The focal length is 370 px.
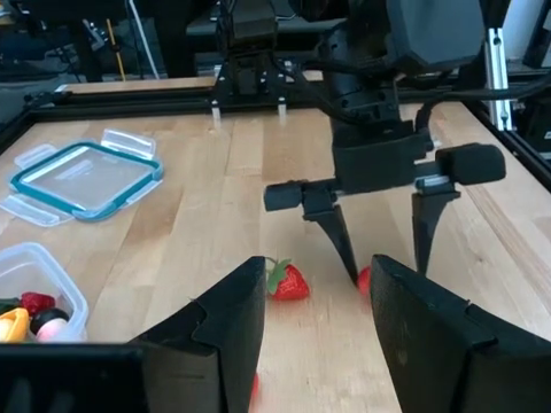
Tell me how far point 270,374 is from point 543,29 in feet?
12.006

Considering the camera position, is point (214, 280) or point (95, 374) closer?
point (95, 374)

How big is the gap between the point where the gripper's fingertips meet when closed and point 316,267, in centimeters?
23.6

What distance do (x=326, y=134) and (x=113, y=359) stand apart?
1.739 ft

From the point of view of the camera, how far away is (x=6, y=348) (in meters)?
0.036

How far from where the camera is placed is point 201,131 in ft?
1.869

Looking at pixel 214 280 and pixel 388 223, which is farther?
pixel 388 223

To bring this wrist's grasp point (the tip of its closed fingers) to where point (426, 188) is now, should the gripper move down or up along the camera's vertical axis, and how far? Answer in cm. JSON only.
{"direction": "up", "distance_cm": 3.4}

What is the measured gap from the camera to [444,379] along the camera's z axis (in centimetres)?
6.3

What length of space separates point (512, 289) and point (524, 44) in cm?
354.4

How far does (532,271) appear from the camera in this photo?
1.067ft

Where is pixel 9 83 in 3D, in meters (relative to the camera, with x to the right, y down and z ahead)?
(-2.186, -1.016, 3.077)

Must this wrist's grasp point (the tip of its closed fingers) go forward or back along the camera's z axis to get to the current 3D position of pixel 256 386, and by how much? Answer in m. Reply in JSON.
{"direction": "forward", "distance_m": 0.147}

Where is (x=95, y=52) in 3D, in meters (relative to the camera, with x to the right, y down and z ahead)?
(-1.050, -0.903, 2.184)

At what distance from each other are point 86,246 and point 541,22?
3.677 m

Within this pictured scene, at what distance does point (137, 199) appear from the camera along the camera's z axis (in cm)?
43.6

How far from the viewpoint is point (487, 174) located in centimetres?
27.0

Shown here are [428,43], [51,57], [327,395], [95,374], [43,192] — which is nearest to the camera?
[95,374]

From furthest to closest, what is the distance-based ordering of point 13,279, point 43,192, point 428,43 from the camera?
point 43,192 → point 13,279 → point 428,43

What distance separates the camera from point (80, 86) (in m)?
0.709

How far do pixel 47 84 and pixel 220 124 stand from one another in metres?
2.926

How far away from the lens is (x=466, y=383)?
0.057 metres

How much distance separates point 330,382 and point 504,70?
51.9cm

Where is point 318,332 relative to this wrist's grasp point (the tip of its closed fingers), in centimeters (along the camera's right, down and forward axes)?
(2.2, 7.8, 18.0)

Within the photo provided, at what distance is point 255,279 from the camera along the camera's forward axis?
0.290 feet

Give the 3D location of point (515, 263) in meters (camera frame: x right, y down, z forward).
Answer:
(0.220, 0.052, 0.333)

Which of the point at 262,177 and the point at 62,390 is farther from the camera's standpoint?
the point at 262,177
